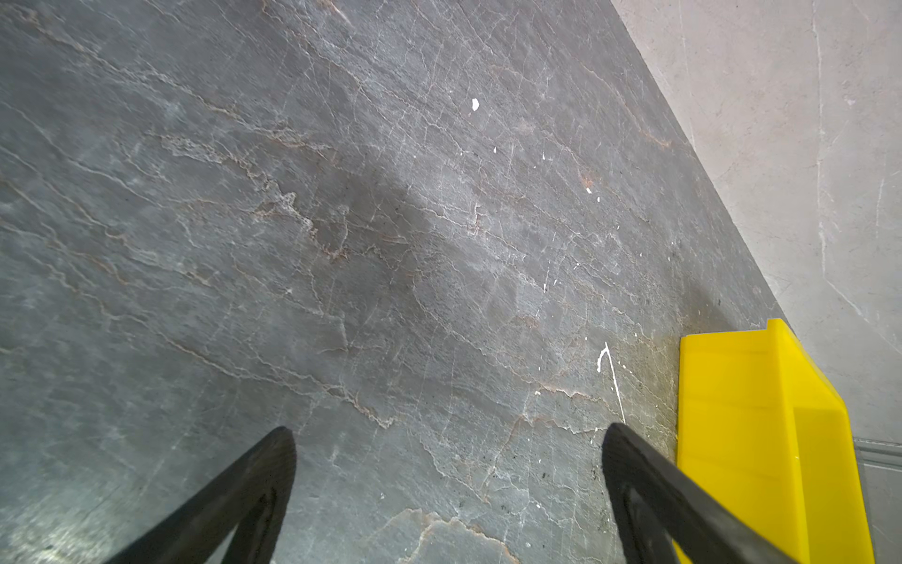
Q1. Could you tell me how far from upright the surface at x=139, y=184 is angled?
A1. Roughly 90°

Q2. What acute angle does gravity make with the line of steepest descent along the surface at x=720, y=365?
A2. Roughly 0°

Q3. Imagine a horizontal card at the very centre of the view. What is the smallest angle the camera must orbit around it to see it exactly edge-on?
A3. Roughly 56°

